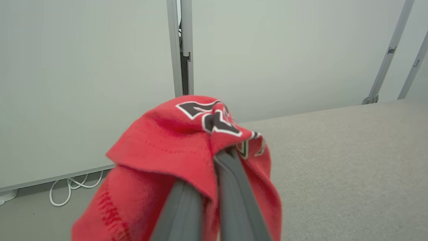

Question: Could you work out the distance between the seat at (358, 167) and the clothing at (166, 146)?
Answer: 44 cm.

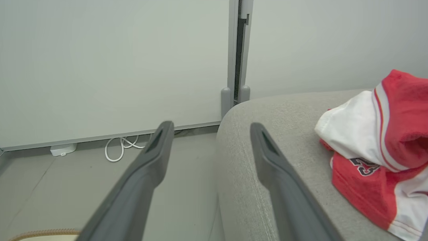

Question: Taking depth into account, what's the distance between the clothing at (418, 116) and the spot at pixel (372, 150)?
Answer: 6 cm.

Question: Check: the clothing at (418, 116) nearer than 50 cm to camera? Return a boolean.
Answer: True

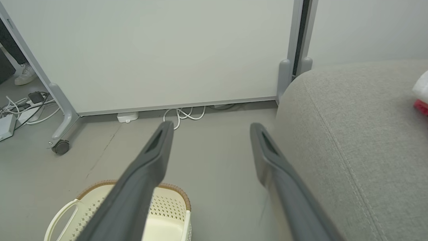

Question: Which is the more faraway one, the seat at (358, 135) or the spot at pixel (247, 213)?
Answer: The spot at pixel (247, 213).

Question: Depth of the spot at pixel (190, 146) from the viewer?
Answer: 77 cm.

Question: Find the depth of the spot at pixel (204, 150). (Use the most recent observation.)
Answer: 74 cm.

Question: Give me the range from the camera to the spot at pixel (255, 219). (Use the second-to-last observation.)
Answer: 27 cm.

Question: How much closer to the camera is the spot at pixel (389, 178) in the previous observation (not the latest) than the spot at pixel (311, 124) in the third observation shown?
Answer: 12 cm.

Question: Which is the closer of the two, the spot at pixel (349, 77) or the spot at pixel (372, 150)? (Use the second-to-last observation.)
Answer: The spot at pixel (372, 150).

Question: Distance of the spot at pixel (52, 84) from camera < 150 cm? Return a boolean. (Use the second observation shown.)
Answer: True

